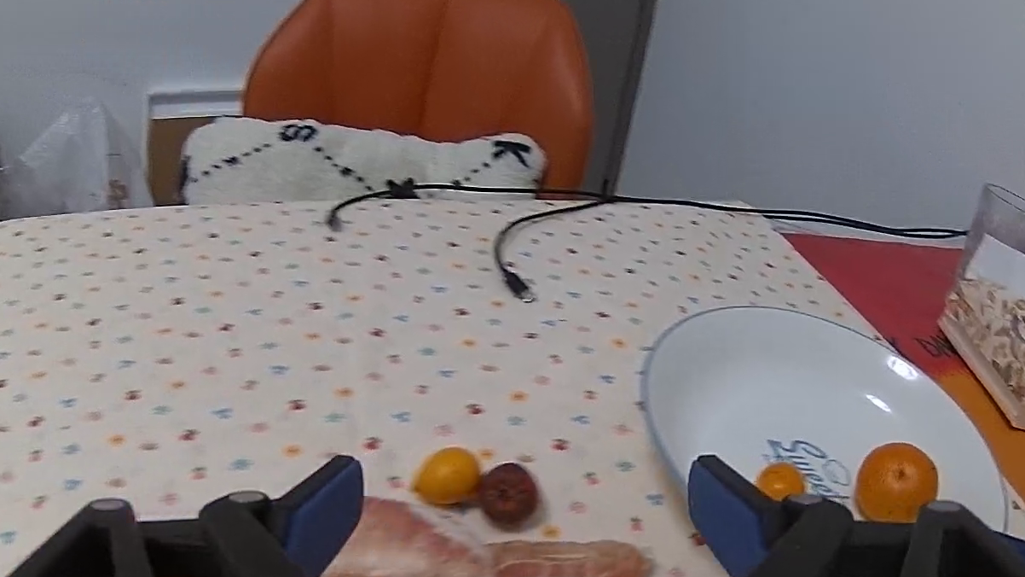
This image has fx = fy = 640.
Suppose you list the objects from nearest to farthest relative to the camera. Is the dark red fruit @ (508, 494) listed later than the orange chair @ (421, 87)?
A: no
B: yes
A
If the image were rotated a full 360 degrees, which side would the plate @ (749, 377) be on, right or left?
A: right
B: left
A
